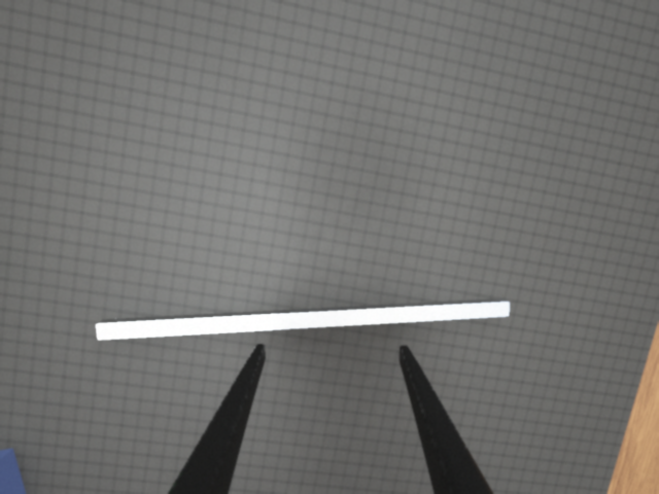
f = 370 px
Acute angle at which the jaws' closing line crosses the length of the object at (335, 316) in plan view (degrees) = 2 degrees
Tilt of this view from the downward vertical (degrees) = 9 degrees
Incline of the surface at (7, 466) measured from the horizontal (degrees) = 90 degrees
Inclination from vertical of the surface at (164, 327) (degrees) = 90 degrees
